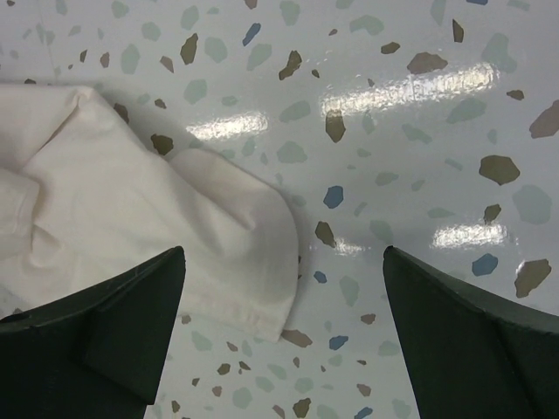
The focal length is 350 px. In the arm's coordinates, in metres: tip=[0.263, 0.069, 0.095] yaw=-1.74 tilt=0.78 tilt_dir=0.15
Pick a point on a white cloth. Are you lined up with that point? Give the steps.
White cloth: pixel (113, 207)
Going straight down, the gripper lands at: (323, 224)
Error right in the image ≈ -0.136 m
Error up in the image ≈ 0.011 m
Image right, in the arm's axes = (cos(yaw), sin(yaw)) = (cos(-1.74), sin(-1.74)) = (-0.168, -0.986)
Image up, in the arm's axes = (-sin(yaw), cos(yaw)) = (0.986, -0.168)
Move = error right × image right + error up × image up = -0.136 × (-0.168, -0.986) + 0.011 × (0.986, -0.168) = (0.034, 0.132) m
New position = tip + move = (0.263, 0.069) + (0.034, 0.132) = (0.297, 0.201) m
Length of the move = √(0.034² + 0.132²) = 0.136 m
Lined up (within 0.02 m)? 0.136 ≥ 0.02, so no
